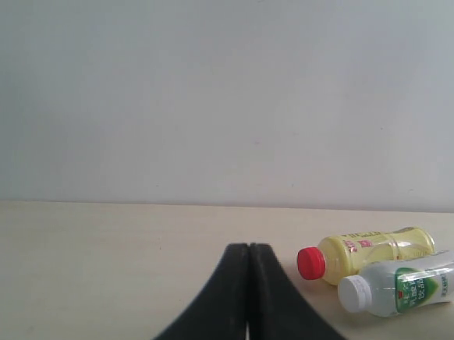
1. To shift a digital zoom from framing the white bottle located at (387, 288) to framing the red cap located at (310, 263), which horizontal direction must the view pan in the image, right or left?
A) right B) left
B
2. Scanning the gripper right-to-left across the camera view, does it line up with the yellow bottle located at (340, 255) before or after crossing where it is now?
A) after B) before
B
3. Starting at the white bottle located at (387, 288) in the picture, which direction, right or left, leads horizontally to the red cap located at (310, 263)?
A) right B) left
B
